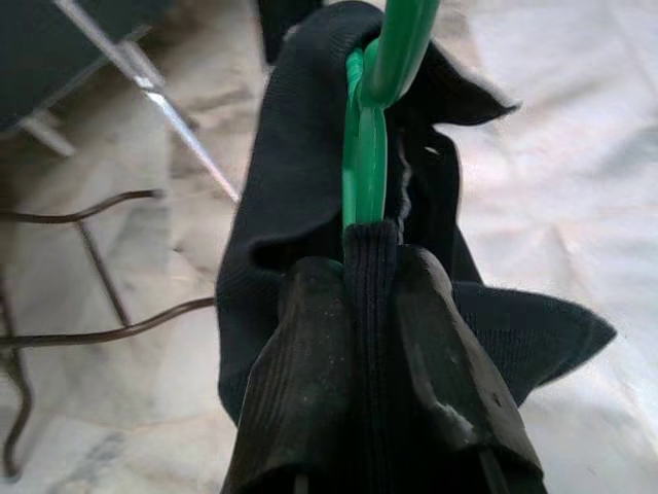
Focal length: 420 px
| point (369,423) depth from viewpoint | 6.4 cm |
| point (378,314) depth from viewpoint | 7.3 cm |
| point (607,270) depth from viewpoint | 75.2 cm |
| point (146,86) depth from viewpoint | 84.0 cm |
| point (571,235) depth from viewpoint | 79.7 cm |
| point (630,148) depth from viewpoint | 83.9 cm |
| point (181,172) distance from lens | 114.4 cm |
